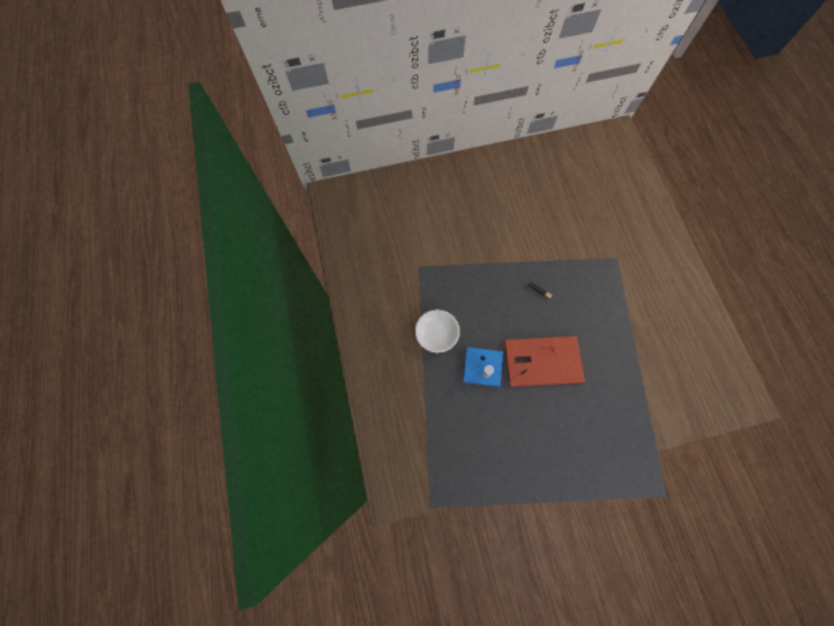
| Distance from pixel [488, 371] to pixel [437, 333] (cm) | 13.8 |
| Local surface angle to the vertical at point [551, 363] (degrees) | 90 |
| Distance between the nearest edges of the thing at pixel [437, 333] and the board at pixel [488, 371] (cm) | 2.4 |
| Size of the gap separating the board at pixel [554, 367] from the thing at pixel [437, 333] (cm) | 9.6 |
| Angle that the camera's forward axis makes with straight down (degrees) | 18 |
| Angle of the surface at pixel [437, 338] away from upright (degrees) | 88 |
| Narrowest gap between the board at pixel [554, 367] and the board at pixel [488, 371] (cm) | 0.9 |
